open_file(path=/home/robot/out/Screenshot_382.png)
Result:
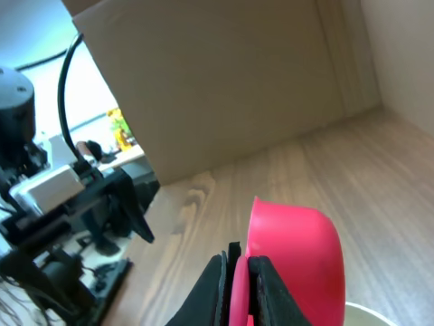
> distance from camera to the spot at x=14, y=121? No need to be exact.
It's about 28 centimeters away.
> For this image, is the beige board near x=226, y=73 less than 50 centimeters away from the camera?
no
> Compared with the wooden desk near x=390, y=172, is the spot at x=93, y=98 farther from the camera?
yes
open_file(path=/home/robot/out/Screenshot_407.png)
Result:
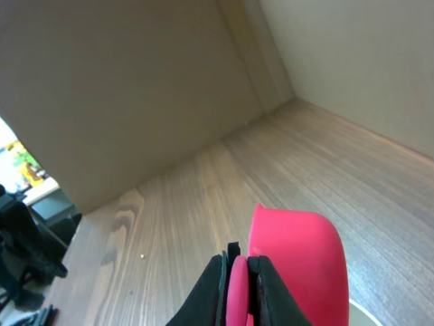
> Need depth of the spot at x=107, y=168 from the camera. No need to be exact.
The camera is 93 centimeters from the spot at x=107, y=168.
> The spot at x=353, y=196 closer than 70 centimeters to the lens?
yes
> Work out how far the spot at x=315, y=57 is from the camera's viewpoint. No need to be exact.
Roughly 64 centimeters from the viewpoint.
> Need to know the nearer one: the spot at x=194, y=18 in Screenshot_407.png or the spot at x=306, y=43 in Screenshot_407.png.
Pretty sure it's the spot at x=306, y=43 in Screenshot_407.png.
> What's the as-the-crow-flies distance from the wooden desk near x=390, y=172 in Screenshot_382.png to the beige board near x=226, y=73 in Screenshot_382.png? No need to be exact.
53 centimeters
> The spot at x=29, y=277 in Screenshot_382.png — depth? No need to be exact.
About 27 centimeters.
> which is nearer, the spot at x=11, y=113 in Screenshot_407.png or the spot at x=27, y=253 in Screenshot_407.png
The spot at x=27, y=253 in Screenshot_407.png is nearer the lens.
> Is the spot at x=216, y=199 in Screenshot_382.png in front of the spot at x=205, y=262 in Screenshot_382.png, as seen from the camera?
no
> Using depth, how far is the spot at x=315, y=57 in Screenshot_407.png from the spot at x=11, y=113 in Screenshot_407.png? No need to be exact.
approx 81 centimeters
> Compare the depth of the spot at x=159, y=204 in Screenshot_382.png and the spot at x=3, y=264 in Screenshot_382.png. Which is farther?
I'd go with the spot at x=159, y=204 in Screenshot_382.png.
